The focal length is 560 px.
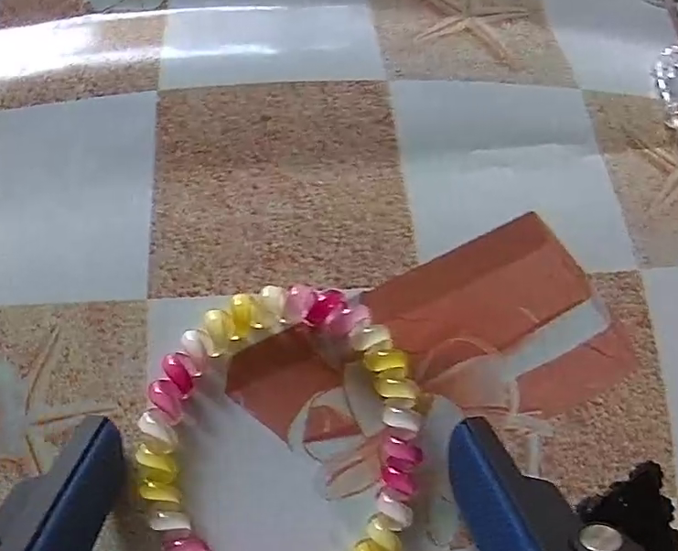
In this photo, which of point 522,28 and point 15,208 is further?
point 522,28

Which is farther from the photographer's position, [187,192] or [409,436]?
[187,192]

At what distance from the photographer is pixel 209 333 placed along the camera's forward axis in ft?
0.406

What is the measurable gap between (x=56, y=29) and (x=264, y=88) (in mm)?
77

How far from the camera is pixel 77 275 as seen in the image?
0.130 metres

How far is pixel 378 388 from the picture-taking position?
12.6 centimetres

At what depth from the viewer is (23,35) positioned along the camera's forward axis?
0.511 feet

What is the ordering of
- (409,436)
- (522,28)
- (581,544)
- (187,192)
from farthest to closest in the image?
(522,28) → (187,192) → (409,436) → (581,544)

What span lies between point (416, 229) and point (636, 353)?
6.9cm

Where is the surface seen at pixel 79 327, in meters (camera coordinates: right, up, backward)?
(-0.062, -0.013, -0.126)

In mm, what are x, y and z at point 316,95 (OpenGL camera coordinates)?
(-6, 51, -155)

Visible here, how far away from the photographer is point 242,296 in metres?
0.128

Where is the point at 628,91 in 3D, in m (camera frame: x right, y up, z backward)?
(0.101, 0.062, -0.170)

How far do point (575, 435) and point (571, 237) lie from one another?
0.174 feet

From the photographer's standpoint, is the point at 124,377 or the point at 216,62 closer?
the point at 124,377

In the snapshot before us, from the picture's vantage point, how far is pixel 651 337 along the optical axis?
138mm

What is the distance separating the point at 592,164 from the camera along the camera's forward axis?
0.157 meters

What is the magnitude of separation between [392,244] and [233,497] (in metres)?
0.071

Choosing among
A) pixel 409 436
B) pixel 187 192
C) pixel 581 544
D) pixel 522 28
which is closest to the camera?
pixel 581 544

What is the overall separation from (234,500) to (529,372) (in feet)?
0.248

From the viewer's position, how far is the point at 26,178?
0.138 m

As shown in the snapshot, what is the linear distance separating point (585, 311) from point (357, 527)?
0.260 ft

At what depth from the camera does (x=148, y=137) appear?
146 mm
